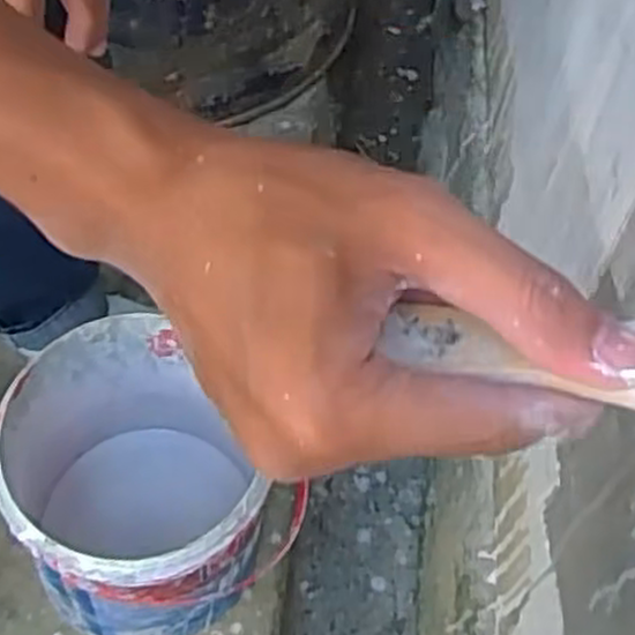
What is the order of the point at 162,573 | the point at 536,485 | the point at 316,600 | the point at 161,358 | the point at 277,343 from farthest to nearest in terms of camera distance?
the point at 316,600
the point at 161,358
the point at 536,485
the point at 162,573
the point at 277,343

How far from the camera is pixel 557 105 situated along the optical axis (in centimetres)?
66.6

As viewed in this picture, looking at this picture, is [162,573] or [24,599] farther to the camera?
[24,599]

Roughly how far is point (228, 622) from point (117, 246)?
0.54 meters

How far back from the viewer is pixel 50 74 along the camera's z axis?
21.2cm

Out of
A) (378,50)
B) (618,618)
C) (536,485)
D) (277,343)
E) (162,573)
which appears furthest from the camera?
(378,50)

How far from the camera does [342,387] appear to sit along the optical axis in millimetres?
198

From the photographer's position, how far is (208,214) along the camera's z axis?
8.39 inches

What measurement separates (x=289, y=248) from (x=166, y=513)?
558mm

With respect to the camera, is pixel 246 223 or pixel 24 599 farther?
pixel 24 599

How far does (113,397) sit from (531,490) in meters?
0.33

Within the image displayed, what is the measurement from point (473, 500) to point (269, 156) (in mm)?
576

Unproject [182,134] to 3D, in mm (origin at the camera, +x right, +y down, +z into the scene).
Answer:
(-34, -46, 219)

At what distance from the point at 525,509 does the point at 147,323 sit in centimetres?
29.3

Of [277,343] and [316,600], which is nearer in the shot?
[277,343]

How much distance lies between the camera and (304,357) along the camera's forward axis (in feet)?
0.65

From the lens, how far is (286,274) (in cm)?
20.4

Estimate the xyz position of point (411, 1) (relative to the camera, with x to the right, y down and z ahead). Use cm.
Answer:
(14.6, -49.0, 135.0)

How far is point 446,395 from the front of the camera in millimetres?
208

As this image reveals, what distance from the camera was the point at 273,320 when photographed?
20.3 centimetres

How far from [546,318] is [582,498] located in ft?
1.15

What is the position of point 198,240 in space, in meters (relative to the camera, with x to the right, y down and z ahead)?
(-0.029, -0.019, 0.215)

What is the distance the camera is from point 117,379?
69.7 cm
